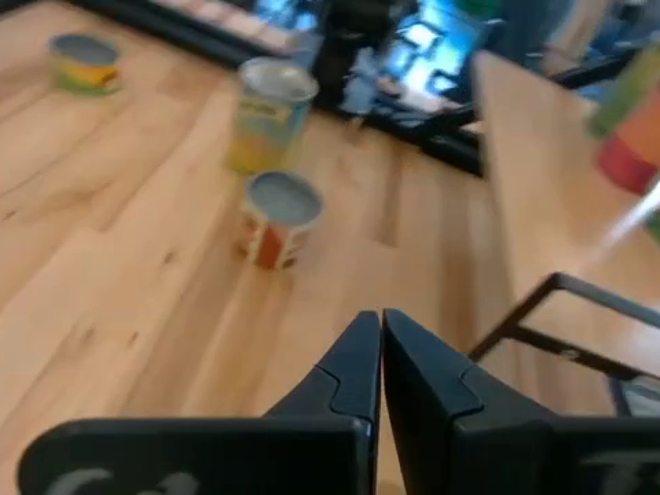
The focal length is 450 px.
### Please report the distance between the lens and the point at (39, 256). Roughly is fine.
13 inches from the camera.

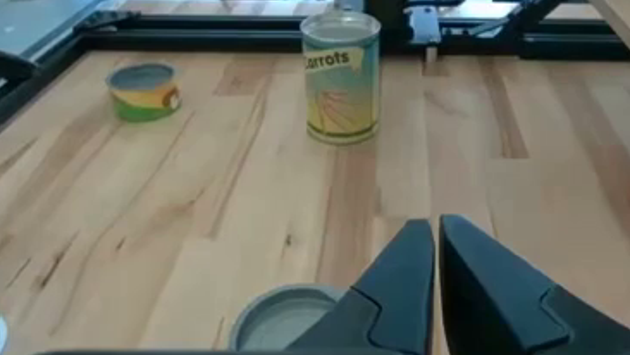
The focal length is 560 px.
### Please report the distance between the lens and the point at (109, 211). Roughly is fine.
17 inches from the camera.

